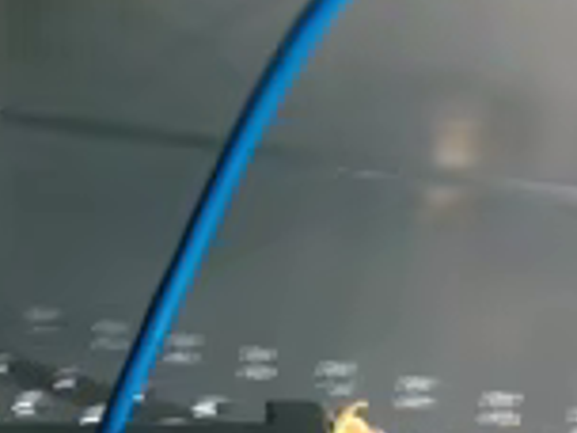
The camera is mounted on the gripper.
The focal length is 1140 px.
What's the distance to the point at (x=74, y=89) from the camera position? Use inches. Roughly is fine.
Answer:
~11 inches
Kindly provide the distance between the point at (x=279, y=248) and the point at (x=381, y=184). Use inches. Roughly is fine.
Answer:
~1 inch
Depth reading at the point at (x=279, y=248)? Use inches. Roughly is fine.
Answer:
~11 inches
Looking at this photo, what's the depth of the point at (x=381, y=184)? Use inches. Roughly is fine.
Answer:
~11 inches
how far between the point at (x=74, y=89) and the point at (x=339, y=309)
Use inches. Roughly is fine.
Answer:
~3 inches
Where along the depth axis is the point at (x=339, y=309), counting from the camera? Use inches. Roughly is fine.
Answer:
~11 inches
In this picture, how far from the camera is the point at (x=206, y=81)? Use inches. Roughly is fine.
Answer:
~11 inches
